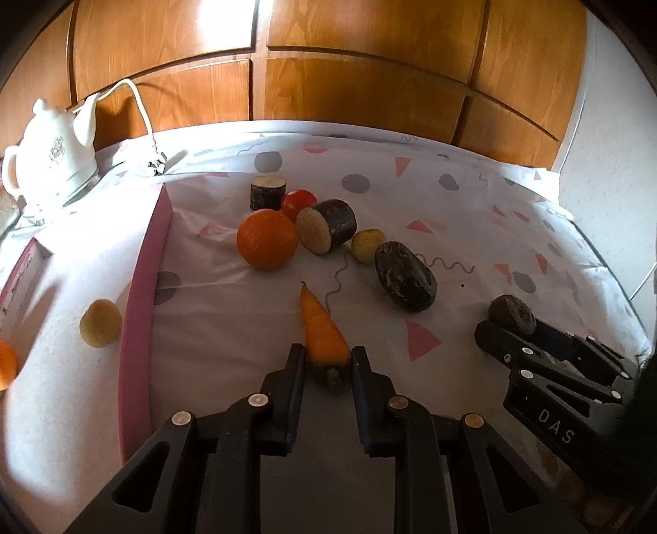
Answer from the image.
What horizontal direction, left or right, takes the yellowish ball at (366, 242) to the orange at (267, 238) in this picture?
left

Is the orange at (267, 238) under 0.026 metres wide? Yes or no?
no

